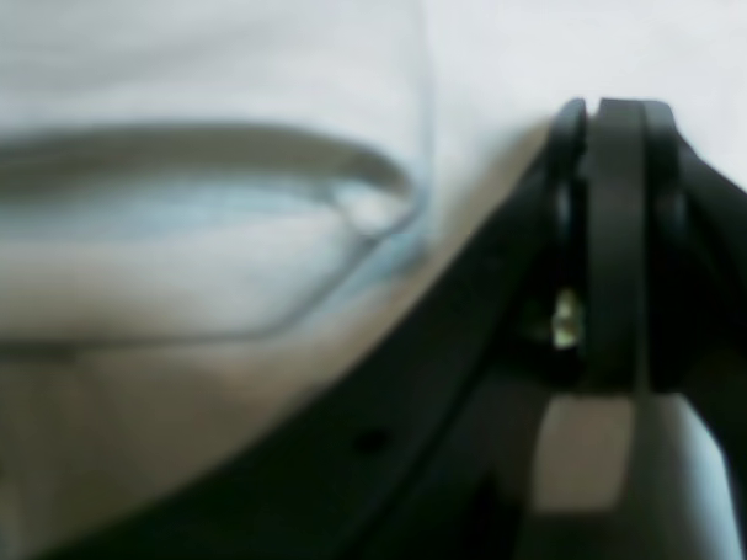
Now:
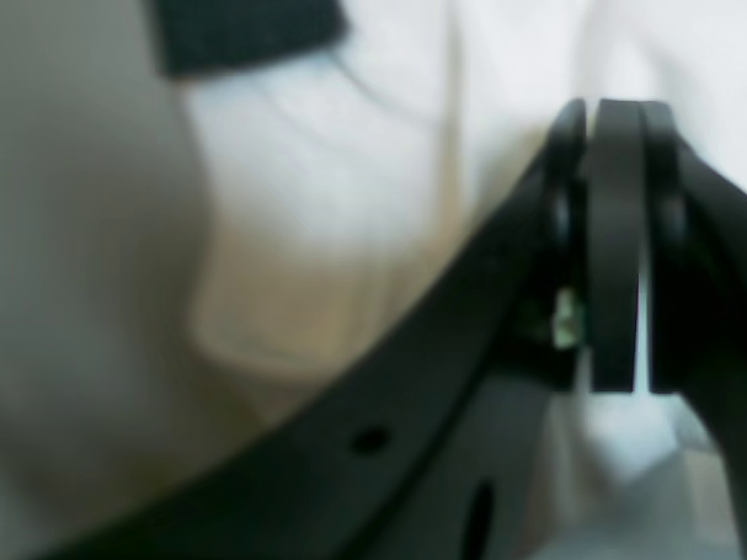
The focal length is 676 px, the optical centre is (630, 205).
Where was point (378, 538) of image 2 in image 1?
on the gripper
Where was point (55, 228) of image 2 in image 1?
out of view
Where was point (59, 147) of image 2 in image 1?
out of view
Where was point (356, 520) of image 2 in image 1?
on the gripper
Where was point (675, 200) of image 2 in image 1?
on the gripper
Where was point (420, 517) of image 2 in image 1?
on the gripper
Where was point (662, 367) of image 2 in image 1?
on the gripper
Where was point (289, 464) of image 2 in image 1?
on the gripper
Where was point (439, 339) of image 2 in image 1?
on the gripper
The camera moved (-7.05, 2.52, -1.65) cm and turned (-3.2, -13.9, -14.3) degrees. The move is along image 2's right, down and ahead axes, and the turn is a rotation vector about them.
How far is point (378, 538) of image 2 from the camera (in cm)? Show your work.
Match in image 1: it moves with the camera, so can't triangulate
Estimated depth ~ 5.0 cm
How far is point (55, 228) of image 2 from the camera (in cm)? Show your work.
Match in image 1: out of view, so can't triangulate
Estimated depth ~ 18.3 cm
